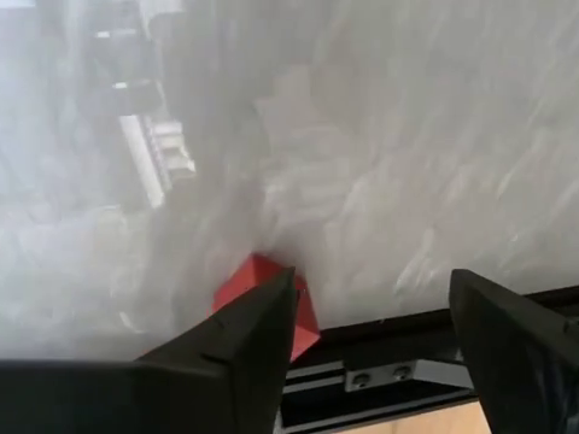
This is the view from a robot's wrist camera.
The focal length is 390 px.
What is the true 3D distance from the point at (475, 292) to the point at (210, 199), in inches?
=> ~3.7 inches
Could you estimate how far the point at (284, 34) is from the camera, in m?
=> ~0.114 meters
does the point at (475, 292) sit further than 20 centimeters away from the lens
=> nope
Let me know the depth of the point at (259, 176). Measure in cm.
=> ~14.0 centimeters
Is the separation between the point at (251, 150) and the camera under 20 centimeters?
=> yep
